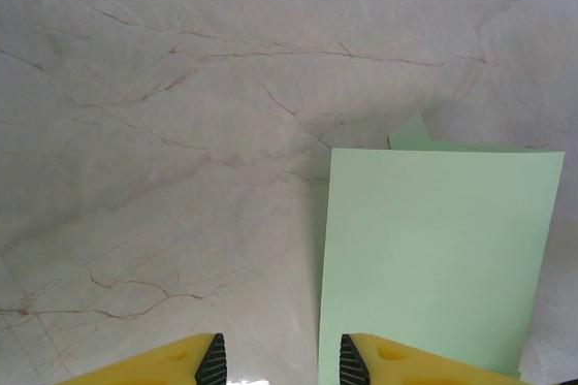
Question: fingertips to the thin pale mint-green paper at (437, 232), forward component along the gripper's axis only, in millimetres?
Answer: around 68 millimetres

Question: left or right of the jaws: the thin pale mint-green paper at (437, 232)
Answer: right

